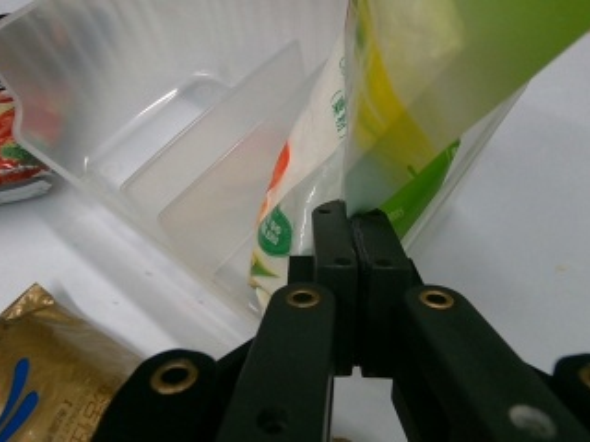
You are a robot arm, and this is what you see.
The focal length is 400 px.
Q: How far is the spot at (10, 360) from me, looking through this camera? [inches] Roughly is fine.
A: 7 in
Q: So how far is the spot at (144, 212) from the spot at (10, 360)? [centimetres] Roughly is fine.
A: 8 cm
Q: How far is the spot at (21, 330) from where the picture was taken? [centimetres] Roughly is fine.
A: 19 cm
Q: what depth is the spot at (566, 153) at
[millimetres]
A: 232 mm
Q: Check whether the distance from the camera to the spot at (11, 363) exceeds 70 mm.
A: yes
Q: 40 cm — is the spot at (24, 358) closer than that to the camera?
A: yes
